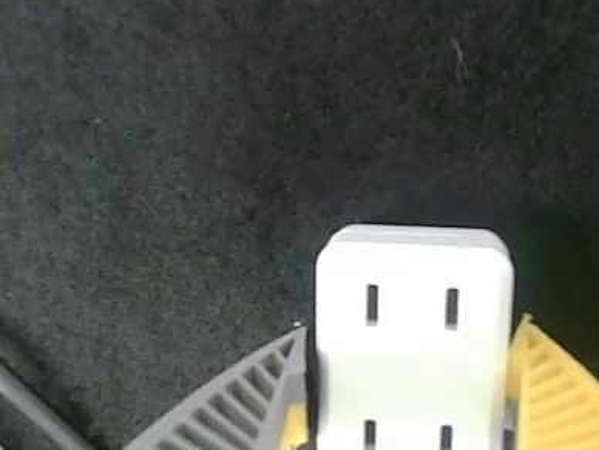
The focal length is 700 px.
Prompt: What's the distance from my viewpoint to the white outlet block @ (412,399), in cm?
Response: 11 centimeters

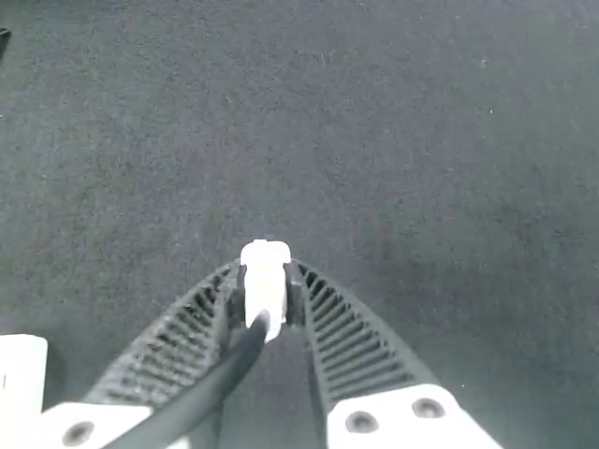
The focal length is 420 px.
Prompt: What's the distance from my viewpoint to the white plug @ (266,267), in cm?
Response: 12 centimeters

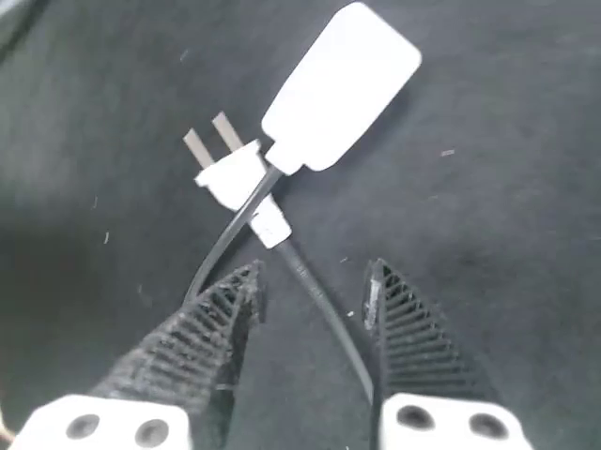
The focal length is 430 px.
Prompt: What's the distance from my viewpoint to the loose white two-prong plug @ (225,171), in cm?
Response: 16 centimeters

